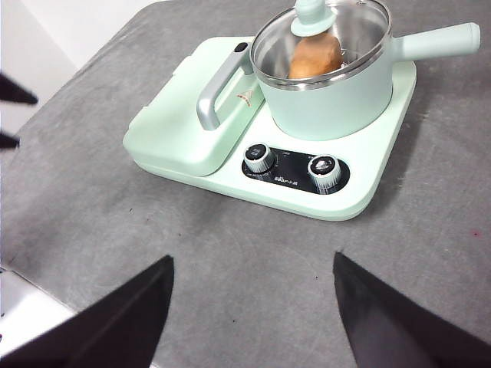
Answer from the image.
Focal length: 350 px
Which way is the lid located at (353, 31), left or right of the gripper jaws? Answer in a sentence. For alignment with the lid located at (353, 31), the direction of travel is right.
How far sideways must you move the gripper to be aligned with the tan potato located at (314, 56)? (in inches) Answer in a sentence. The side offset from the fingertips to the tan potato located at (314, 56) works out to 2.7 inches right.
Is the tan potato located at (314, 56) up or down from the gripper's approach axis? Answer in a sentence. For pointing at the tan potato located at (314, 56), the required vertical shift in the tool frame is up.
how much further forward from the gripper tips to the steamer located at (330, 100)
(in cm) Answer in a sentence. Along the tool axis, the steamer located at (330, 100) sits beyond the tool tip by 26.8 centimeters.
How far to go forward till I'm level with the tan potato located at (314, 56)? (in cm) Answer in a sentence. The axial distance from the jaws to the tan potato located at (314, 56) is 30.4 centimeters.
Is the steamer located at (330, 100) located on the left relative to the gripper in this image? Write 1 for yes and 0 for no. 0
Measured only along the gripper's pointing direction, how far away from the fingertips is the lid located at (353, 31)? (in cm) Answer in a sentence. The approach-axis offset between the TCP and the lid located at (353, 31) is 33.2 centimeters.
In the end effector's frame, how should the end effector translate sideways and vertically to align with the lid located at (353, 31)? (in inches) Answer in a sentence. To center the lid located at (353, 31) on the tool axis, the gripper moves 4.6 inches right and 3.5 inches up.
